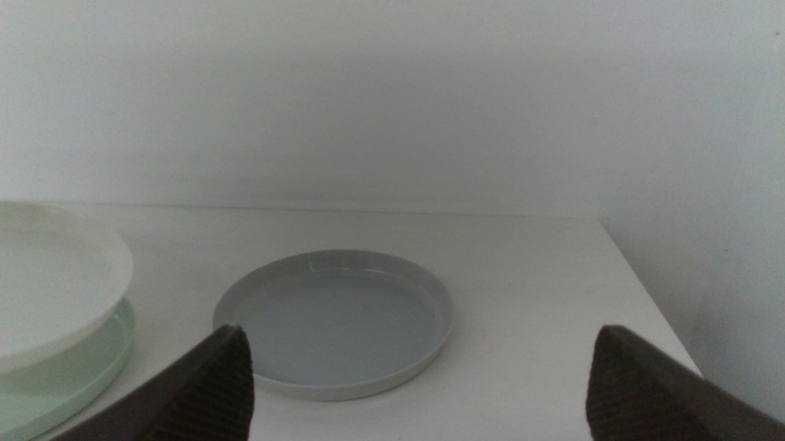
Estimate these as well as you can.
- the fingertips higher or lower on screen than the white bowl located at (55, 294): lower
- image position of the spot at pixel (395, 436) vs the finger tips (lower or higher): lower
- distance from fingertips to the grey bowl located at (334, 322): 33.5 cm
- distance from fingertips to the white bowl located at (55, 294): 43.6 cm
